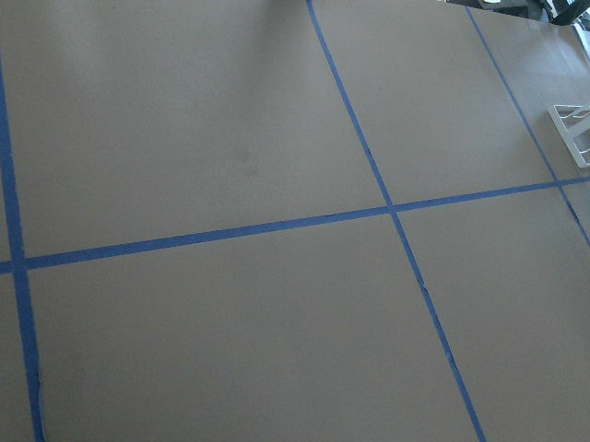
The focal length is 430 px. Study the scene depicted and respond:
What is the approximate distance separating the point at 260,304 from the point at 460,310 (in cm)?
26.2

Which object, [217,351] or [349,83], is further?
[349,83]

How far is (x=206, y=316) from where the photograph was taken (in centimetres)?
38.8

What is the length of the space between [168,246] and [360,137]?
0.300 metres

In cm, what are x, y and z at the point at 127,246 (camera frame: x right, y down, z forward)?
(-14.9, 2.0, 38.1)

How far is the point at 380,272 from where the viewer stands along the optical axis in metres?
0.495

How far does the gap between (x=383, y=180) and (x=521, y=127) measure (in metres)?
0.373

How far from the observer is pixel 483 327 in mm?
531

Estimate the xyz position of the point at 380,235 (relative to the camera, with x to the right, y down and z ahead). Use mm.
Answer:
(102, 14, 517)

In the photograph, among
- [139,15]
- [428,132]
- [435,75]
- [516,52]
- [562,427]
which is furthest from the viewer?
[516,52]

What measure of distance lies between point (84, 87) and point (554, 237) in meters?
0.685

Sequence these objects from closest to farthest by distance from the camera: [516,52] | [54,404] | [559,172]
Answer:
[54,404] < [559,172] < [516,52]

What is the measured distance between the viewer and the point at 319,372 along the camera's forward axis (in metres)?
0.413

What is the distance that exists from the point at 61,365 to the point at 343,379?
24.9 centimetres

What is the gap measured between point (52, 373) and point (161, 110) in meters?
0.270

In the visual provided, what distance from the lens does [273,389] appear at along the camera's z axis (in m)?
0.388

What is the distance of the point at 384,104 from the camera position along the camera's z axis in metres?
0.619

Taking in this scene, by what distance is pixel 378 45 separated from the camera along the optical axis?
2.196 feet

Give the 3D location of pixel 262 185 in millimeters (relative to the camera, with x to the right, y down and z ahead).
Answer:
(-36, -42, 470)

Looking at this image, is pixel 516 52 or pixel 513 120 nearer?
pixel 513 120

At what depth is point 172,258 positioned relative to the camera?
1.296ft

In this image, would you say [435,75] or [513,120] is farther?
[513,120]

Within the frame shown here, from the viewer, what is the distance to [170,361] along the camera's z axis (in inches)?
14.14
